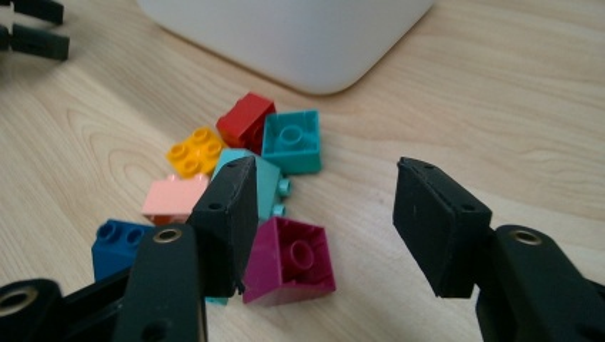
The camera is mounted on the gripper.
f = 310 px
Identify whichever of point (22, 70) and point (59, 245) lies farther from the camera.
Point (22, 70)
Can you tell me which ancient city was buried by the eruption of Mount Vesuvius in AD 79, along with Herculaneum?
Pompeii
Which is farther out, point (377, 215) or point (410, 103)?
Point (410, 103)
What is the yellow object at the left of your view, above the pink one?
It is a yellow toy building brick with round studs.
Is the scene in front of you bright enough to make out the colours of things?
Yes, the scene is lit well enough for the colours to be clear.
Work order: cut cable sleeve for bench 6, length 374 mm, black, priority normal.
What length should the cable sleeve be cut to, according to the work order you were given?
374 mm
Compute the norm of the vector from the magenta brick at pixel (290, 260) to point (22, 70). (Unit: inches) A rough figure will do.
14 inches
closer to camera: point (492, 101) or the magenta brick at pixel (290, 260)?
The magenta brick at pixel (290, 260)
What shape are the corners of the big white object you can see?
Its visible corner is smoothly rounded.
